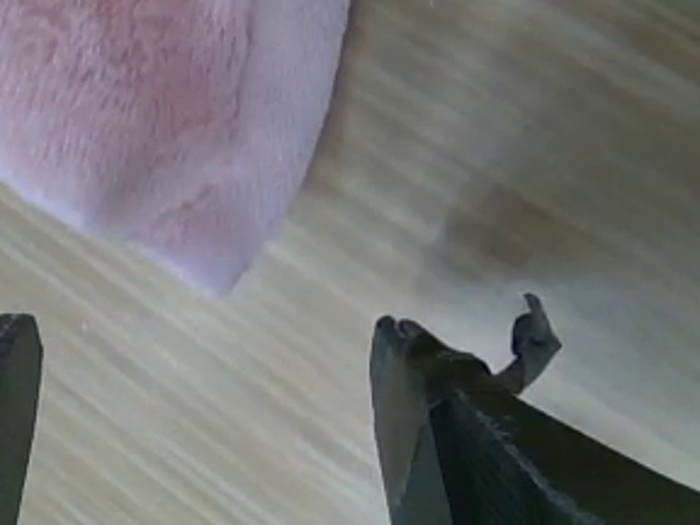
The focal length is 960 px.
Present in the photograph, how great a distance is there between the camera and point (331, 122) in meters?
0.15

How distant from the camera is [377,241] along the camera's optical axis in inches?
6.24

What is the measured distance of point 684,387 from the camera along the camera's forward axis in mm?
145

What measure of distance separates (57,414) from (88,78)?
5.65 inches

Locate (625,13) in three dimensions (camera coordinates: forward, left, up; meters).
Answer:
(0.118, -0.033, 0.030)

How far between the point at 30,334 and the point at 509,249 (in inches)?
2.86

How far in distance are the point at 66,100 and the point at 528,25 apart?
6.3 cm

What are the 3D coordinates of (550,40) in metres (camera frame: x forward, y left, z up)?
(0.124, -0.025, 0.028)

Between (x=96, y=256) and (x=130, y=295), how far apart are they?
0.01m

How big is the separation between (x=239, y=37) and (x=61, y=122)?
0.03 m

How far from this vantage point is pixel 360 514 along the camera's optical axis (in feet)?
0.67

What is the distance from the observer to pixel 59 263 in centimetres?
20.9

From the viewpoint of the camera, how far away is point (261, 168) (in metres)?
0.15

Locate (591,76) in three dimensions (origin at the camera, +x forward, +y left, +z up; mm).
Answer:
(124, -30, 24)

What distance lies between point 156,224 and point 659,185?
7.3 cm

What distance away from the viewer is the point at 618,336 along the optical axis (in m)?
0.15

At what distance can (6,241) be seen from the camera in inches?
8.48

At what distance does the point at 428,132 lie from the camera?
0.462ft
